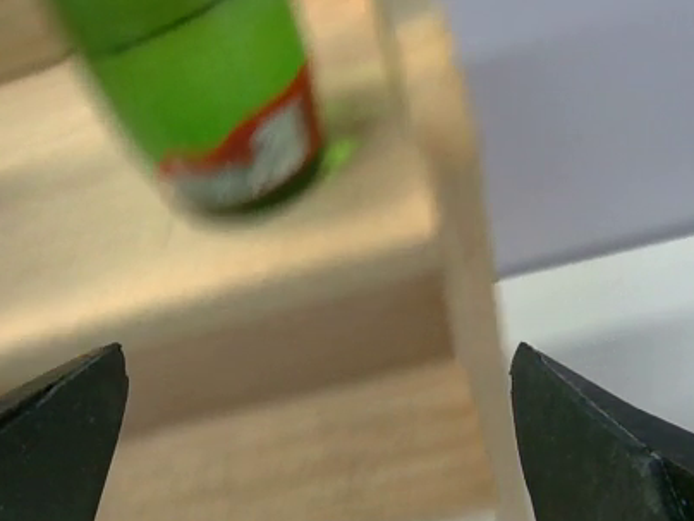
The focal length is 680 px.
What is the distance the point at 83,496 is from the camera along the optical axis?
0.12 metres

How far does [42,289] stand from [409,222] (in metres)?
0.13

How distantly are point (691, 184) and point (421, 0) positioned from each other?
0.57 metres

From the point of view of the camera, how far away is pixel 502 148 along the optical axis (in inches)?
24.50

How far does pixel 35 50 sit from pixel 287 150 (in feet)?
0.66

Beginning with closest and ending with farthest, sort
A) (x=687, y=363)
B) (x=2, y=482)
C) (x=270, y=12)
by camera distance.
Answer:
(x=2, y=482)
(x=270, y=12)
(x=687, y=363)

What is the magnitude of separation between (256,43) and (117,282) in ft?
0.30

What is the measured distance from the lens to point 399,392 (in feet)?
1.39

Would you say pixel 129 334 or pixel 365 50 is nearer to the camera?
pixel 129 334

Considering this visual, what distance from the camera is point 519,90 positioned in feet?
1.91

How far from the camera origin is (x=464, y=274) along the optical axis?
21.4 centimetres

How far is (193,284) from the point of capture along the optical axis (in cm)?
21.4

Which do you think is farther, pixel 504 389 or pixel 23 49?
pixel 23 49

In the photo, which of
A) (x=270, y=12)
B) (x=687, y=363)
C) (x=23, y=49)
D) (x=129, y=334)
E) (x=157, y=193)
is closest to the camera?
(x=270, y=12)

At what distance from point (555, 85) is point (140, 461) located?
17.50 inches

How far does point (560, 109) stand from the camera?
0.60 metres

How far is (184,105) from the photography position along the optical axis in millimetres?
193

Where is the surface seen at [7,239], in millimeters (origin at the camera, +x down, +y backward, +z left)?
(-8, -255, 129)

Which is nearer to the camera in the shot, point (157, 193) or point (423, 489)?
point (157, 193)

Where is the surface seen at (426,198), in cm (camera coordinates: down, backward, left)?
(-1.9, -21.1, -2.5)

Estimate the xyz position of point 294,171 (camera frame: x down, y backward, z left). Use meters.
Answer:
(-0.029, -0.221, 0.017)

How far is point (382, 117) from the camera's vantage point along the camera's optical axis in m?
0.25

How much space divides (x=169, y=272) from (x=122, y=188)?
5.7 centimetres
